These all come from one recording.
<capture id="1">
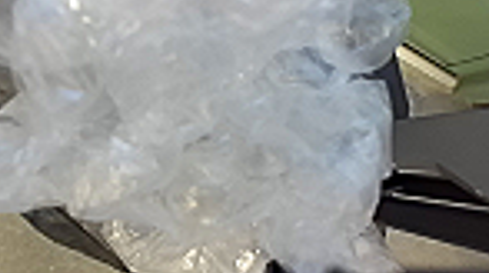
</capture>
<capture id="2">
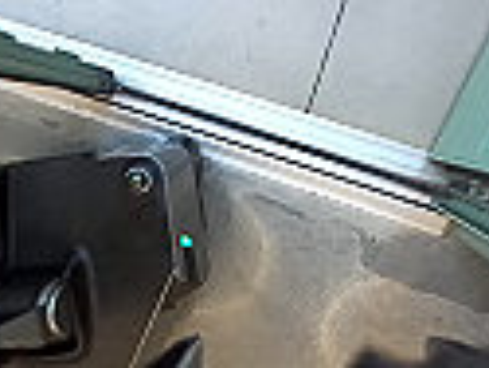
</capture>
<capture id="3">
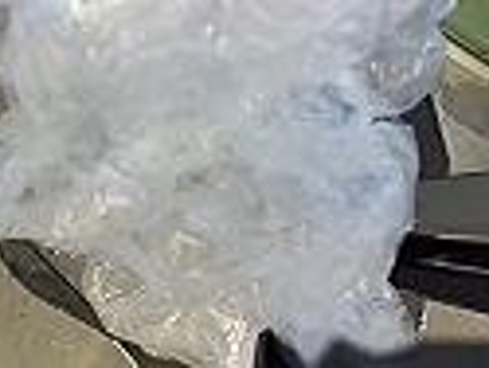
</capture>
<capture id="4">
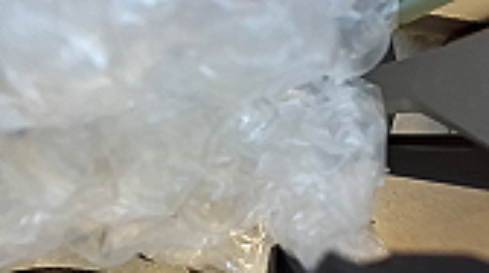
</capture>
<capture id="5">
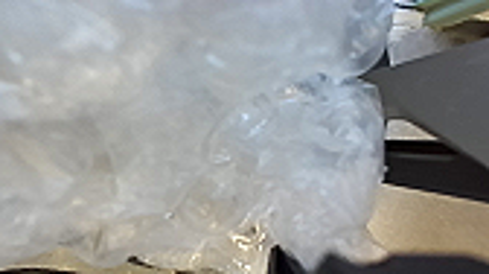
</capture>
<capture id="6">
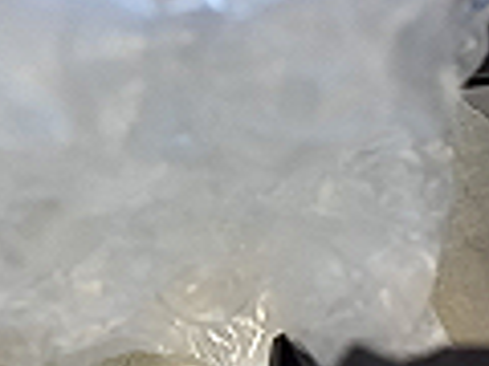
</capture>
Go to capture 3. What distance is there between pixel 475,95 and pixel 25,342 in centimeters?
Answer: 137.3 cm
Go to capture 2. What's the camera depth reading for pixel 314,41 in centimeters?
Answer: 87.8 cm
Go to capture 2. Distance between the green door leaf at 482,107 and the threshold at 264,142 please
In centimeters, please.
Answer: 50.8 cm
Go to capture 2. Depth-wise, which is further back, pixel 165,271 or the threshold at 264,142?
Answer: the threshold at 264,142
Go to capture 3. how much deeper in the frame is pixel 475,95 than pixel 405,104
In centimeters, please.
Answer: 101.6 cm
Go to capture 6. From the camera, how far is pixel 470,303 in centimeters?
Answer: 106.9 cm
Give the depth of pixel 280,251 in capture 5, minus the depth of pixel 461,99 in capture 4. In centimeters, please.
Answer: -4.3 cm
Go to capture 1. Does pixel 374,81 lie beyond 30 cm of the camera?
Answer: no
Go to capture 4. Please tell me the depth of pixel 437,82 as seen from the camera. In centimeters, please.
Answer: 16.4 cm
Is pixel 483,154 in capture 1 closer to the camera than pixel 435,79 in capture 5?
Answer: yes
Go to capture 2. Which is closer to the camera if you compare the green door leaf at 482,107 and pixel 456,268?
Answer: the green door leaf at 482,107
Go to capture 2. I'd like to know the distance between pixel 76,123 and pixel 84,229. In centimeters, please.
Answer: 38.4 cm
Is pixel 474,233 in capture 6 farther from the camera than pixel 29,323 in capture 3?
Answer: yes
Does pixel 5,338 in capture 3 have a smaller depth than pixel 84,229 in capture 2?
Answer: yes
